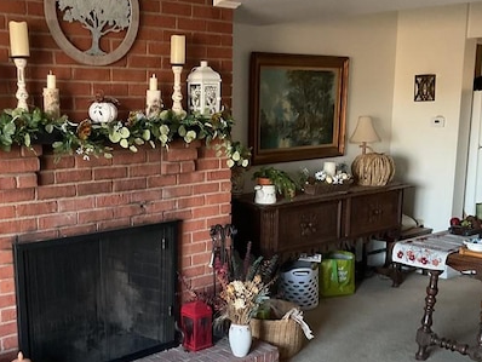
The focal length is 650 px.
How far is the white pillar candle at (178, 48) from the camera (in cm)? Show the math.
Opposite edges: (178, 34), (178, 65)
Real size: about 15.5 cm
Size in pixels = 65 - 34 = 31 px
Depth = focal length * real size / size in pixels = 650 * 15.5 / 31 = 325.0 cm
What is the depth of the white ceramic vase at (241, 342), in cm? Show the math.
Opposite edges: (240, 324), (240, 358)
Real size: about 17.2 cm
Size in pixels = 358 - 324 = 34 px
Depth = focal length * real size / size in pixels = 650 * 17.2 / 34 = 328.8 cm
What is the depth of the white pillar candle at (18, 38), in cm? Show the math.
Opposite edges: (18, 20), (20, 57)
Real size: about 15.2 cm
Size in pixels = sqrt((20 - 18)^2 + (57 - 20)^2) = 37 px
Depth = focal length * real size / size in pixels = 650 * 15.2 / 37 = 267.0 cm
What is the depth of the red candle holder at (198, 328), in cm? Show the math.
Opposite edges: (196, 298), (196, 351)
Real size: about 27.7 cm
Size in pixels = 351 - 298 = 53 px
Depth = focal length * real size / size in pixels = 650 * 27.7 / 53 = 339.7 cm
